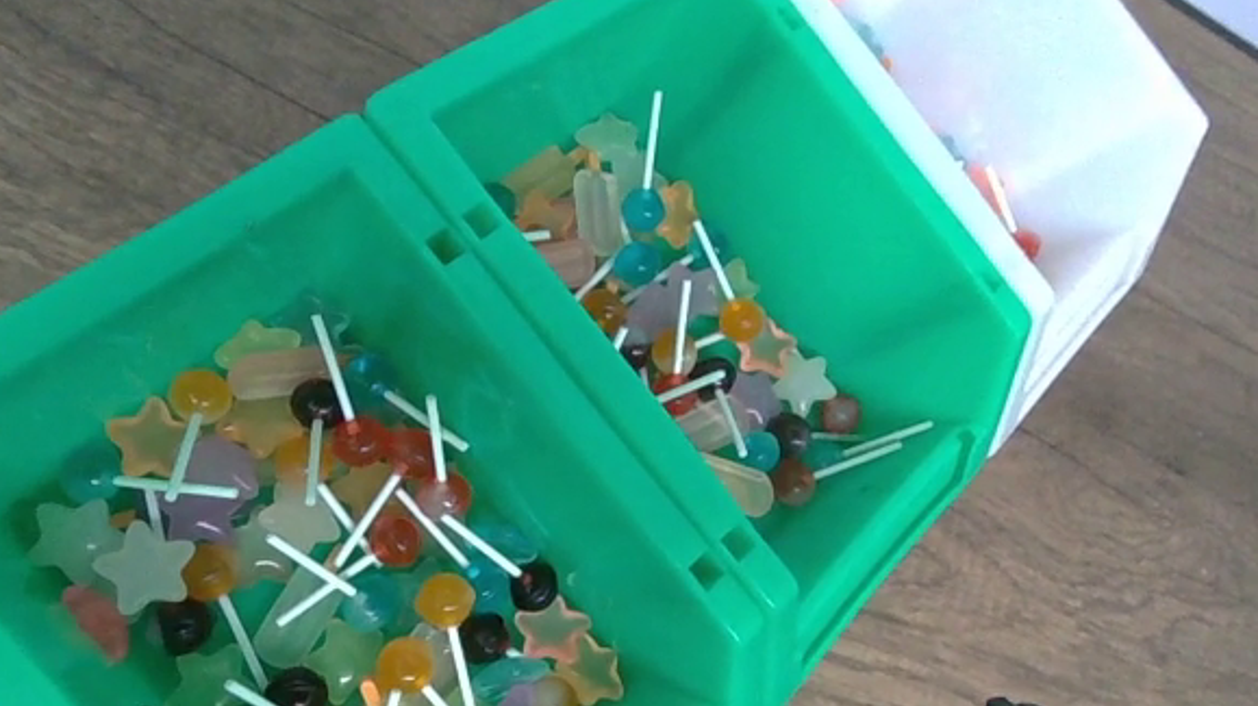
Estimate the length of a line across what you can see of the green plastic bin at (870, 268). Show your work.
True size ≈ 18.0 cm
Opposite edges: (554, 1), (915, 539)
Size in the image = sqrt((915 - 554)^2 + (539 - 1)^2) = 648 px
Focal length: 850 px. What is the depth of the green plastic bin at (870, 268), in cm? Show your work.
Distance from the camera = focal length * true size / size in the image = 850 * 18.0 / 648 = 23.6 cm
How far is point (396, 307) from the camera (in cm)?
20.7
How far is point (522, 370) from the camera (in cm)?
18.1
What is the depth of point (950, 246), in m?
0.23
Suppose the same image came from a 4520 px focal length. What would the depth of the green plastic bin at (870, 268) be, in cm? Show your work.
Distance from the camera = focal length * true size / size in the image = 4520 * 18.0 / 648 = 125.6 cm
